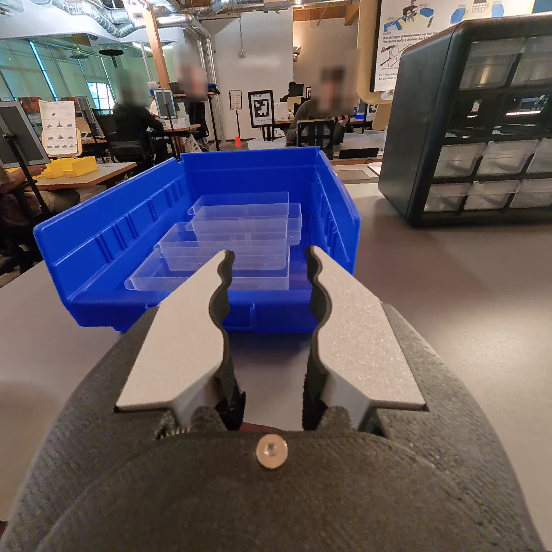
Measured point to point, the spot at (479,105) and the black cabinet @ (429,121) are 51 millimetres apart.
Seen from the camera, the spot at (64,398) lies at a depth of 176 millimetres.
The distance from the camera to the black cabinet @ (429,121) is 309 millimetres.
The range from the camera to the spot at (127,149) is 3428 millimetres.
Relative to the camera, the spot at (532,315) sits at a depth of 225 millimetres.
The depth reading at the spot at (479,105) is 296 millimetres.
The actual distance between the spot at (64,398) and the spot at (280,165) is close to 365 millimetres.
